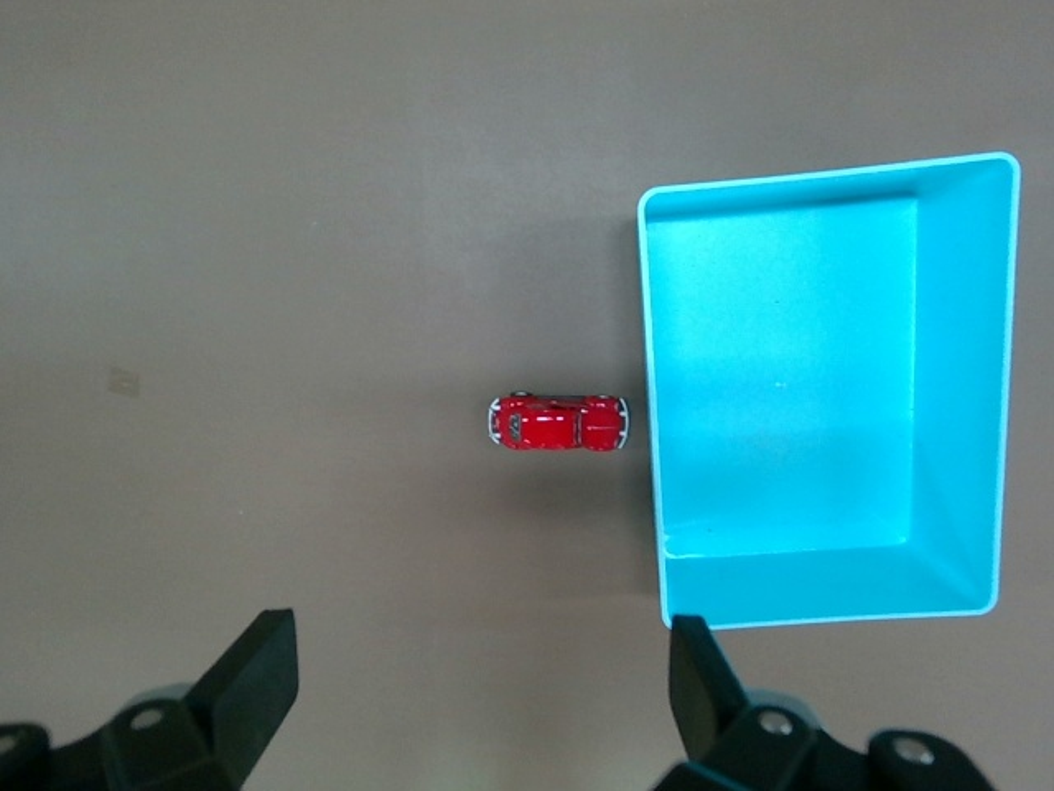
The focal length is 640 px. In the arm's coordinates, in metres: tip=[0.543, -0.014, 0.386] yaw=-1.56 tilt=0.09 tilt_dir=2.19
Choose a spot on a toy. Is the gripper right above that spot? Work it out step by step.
Toy: at (559, 422)
Where the gripper would land: (544, 395)
Gap right in the picture ≈ 0.012 m
Gap up in the picture ≈ -0.017 m
Picture right, in the arm's axes = (cos(yaw), sin(yaw)) = (cos(-1.56), sin(-1.56)) = (0.011, -1.000)
Picture up, in the arm's axes = (-sin(yaw), cos(yaw)) = (1.000, 0.011)
Move = gap right * picture right + gap up * picture up = 0.012 * (0.011, -1.000) + (-0.017) * (1.000, 0.011) = (-0.017, -0.012) m
Goal = tip + move = (0.543, -0.014) + (-0.017, -0.012) = (0.526, -0.026) m
Length of the move = sqrt((-0.017)^2 + (-0.012)^2) = 0.021 m
Lined up (within 0.02 m)? 0.021 >= 0.02, so no
